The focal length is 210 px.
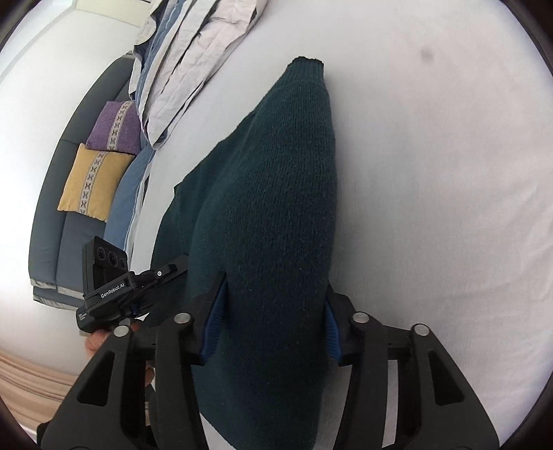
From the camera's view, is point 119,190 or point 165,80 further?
point 119,190

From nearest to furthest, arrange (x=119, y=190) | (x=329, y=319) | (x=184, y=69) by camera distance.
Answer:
1. (x=329, y=319)
2. (x=184, y=69)
3. (x=119, y=190)

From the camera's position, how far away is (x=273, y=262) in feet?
0.30

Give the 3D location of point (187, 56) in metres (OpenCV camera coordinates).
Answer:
(-0.227, -0.461, 0.412)

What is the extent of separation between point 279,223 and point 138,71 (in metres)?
0.88

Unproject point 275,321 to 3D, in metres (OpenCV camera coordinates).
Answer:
(0.002, 0.042, 0.089)

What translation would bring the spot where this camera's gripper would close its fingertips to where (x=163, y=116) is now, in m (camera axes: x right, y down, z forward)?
(-0.357, -0.403, 0.453)

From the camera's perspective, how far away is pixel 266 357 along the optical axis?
0.291ft

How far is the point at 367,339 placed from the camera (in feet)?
0.20

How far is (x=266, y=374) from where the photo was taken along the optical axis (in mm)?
88

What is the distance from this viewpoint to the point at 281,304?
90mm

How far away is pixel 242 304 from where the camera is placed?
3.76 inches

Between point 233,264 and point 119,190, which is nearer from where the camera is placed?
point 233,264

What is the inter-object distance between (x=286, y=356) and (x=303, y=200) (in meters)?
0.07

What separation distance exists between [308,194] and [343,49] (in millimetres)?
157

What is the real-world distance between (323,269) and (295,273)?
1.3cm

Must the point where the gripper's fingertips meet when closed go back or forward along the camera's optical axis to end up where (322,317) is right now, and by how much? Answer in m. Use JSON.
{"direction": "back", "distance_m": 0.038}

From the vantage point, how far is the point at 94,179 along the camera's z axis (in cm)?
91.8

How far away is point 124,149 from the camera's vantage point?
1.02m

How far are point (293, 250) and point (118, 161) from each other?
54.19 inches

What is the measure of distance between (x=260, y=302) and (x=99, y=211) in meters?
1.28

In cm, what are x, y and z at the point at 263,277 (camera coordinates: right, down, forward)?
(-0.3, 2.3, 9.3)

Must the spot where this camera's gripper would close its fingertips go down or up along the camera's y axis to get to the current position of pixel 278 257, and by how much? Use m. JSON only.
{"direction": "up", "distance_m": 0.023}

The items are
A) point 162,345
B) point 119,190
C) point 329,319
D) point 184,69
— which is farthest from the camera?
point 119,190

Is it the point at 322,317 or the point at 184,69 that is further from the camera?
the point at 184,69

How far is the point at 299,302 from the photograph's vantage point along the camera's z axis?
89mm

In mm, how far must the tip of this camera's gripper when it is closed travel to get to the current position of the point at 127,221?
911
